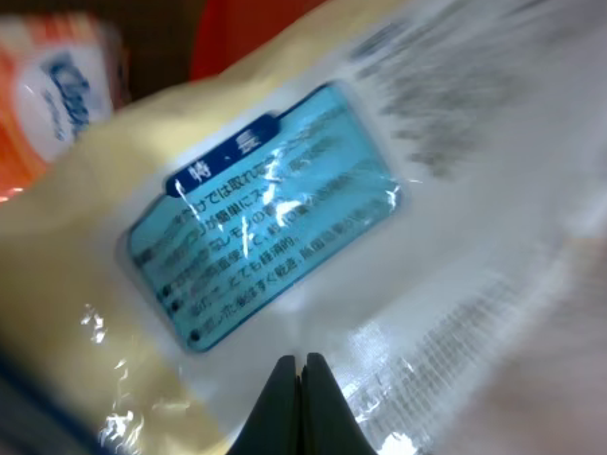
pixel <606, 135> distance from viewpoint	186 mm.
pixel <364, 143> depth (from camera)	163 mm.
pixel <373, 158> depth (from camera)	165 mm.
